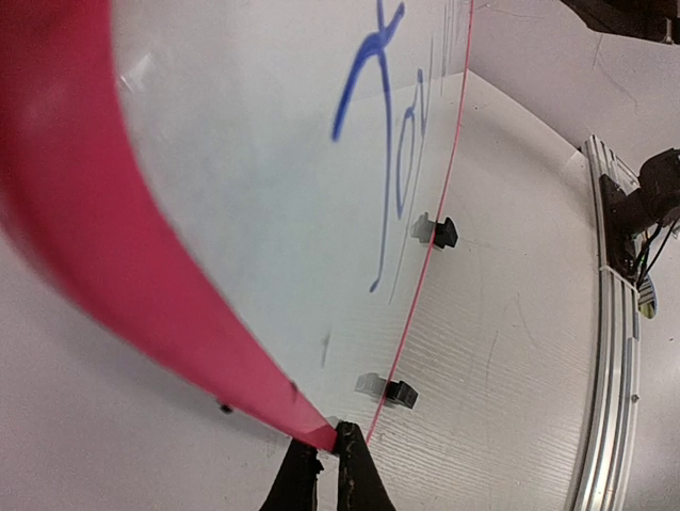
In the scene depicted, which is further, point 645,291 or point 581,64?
point 581,64

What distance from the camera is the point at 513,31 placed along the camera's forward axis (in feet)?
1.530

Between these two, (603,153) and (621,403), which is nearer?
(621,403)

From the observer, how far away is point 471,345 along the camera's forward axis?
30.8 centimetres

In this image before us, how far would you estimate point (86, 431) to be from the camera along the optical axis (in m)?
0.188

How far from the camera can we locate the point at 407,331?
0.967ft

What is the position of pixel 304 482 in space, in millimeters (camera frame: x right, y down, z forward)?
(-7, 46, 64)

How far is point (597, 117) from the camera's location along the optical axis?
52.7cm

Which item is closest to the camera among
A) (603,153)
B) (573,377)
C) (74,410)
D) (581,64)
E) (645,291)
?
(74,410)

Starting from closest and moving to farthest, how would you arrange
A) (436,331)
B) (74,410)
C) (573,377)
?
(74,410) < (436,331) < (573,377)

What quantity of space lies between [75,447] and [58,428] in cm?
1.8

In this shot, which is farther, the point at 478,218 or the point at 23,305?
the point at 478,218

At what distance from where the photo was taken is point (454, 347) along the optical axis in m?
0.302

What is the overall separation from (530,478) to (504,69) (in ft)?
1.999

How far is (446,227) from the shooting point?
33.1 cm

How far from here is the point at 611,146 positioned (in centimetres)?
55.7

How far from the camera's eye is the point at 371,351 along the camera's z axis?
0.274m

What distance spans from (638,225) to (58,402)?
701 millimetres

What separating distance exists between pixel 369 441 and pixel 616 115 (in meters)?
0.680

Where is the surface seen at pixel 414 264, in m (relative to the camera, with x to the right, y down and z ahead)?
(0.067, 0.008, 0.322)

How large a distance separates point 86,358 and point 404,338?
247 mm

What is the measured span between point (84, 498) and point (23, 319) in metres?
0.139

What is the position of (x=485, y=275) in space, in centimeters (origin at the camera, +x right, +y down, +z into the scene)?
(14.6, 2.1, 34.5)
